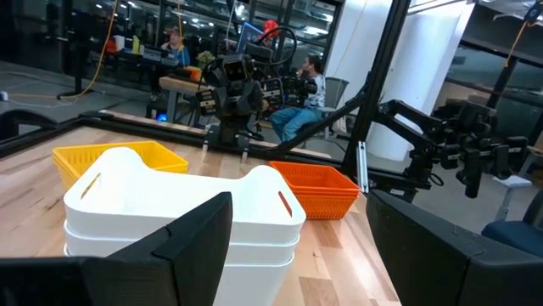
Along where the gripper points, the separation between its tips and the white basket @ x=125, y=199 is 6 inches.
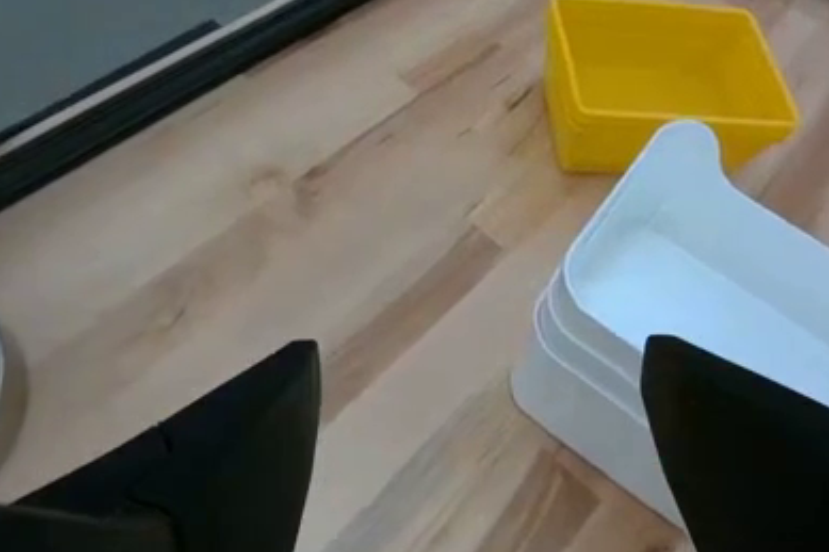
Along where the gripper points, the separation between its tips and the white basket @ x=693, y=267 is 12 inches.
